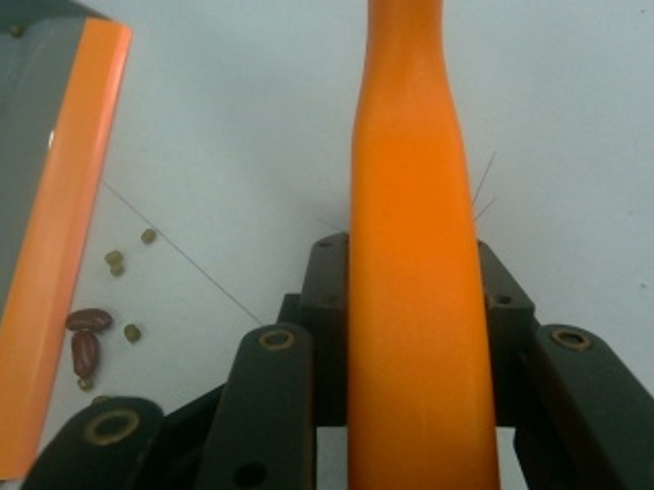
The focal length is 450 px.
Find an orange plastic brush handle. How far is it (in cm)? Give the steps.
Position in the image: (417, 266)
Edge pixels: (350, 244), (477, 244)
Size in the image = 477 - 350 = 127 px
Actual size ~ 2.3 cm
Distance = focal length * actual size / size in the image = 450 * 2.3 / 127 = 8.1 cm
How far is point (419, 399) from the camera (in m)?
0.07
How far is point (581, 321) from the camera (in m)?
0.14
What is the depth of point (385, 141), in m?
0.09
